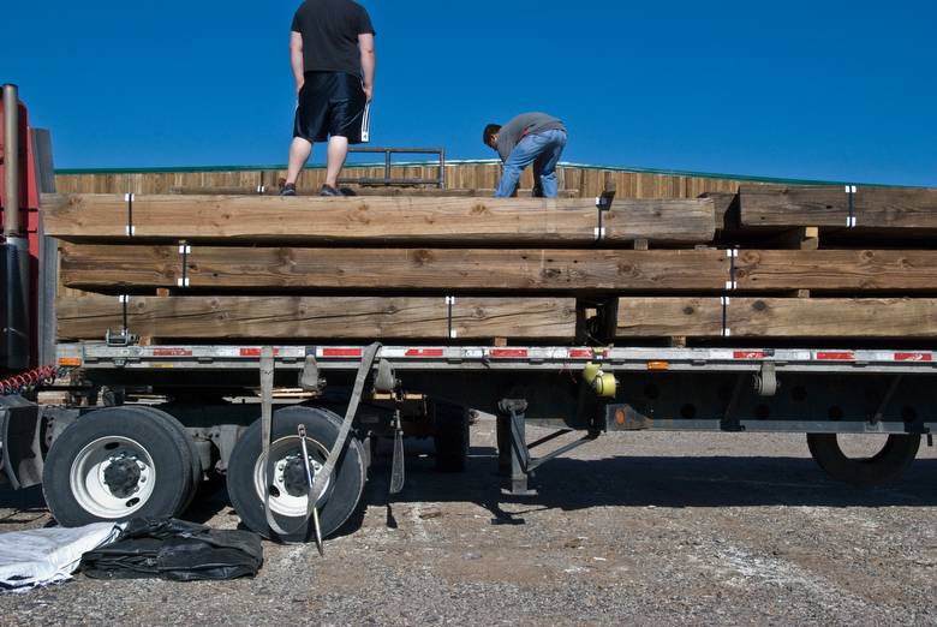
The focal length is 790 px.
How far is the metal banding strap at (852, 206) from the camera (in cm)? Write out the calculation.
Edge pixels: (851, 184), (852, 228)
Real span ≈ 32.6 cm
Span in the image = sqrt((852 - 851)^2 + (228 - 184)^2) = 44 px
Depth = focal length * real span / span in the image = 790 * 32.6 / 44 = 585.3 cm
